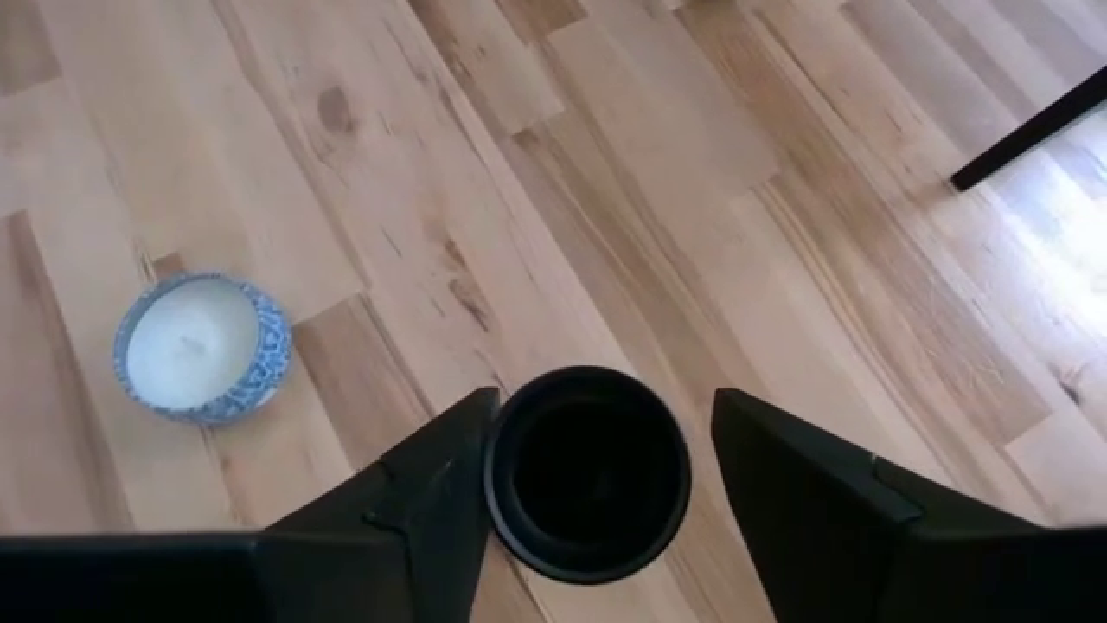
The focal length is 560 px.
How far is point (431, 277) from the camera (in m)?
0.28
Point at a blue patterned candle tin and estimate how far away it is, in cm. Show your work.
Pixel: (201, 353)
Edges: (127, 310), (278, 385)
Size in pixels = √((278 − 127)² + (385 − 310)²) = 169 px
Actual size ≈ 6.7 cm
Depth = focal length × actual size / size in pixels = 560 × 6.7 / 169 = 22.2 cm
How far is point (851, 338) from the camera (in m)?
0.28
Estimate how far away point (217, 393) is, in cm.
22.1
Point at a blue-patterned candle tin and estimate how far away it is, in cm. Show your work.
Pixel: (251, 390)
Edges: (127, 310), (278, 385)
Size in pixels = √((278 − 127)² + (385 − 310)²) = 169 px
Actual size ≈ 6.7 cm
Depth = focal length × actual size / size in pixels = 560 × 6.7 / 169 = 22.2 cm
